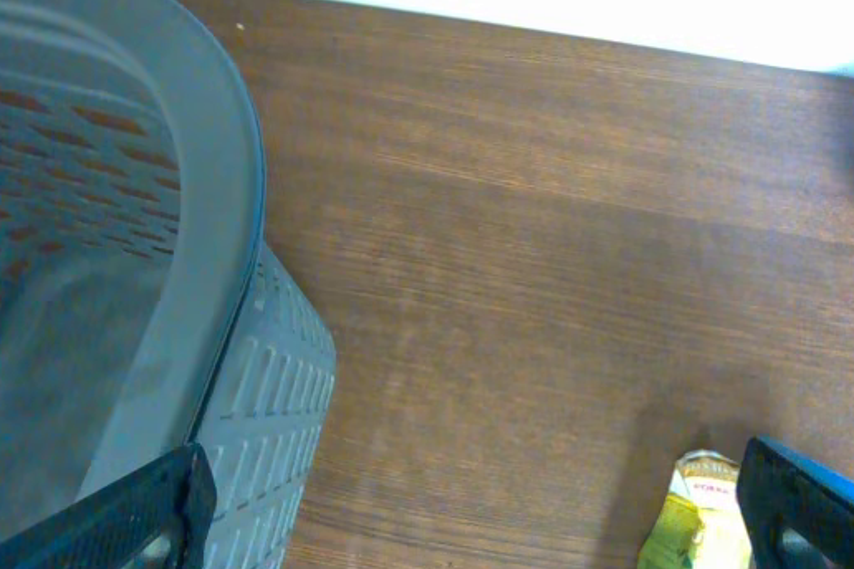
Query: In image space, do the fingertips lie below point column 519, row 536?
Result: No
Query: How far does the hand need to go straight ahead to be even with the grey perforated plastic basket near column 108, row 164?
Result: 0.176 metres
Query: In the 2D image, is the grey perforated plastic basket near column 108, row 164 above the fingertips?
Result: Yes
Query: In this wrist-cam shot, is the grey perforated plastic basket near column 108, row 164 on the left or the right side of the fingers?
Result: Left
